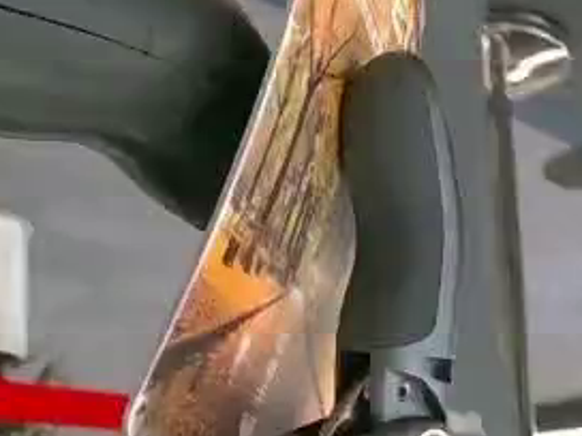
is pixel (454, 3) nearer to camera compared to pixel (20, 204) Yes.
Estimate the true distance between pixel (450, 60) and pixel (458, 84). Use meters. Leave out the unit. 0.04
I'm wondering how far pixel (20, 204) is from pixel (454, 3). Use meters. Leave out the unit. 1.77
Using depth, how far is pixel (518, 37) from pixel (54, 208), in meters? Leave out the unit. 1.55
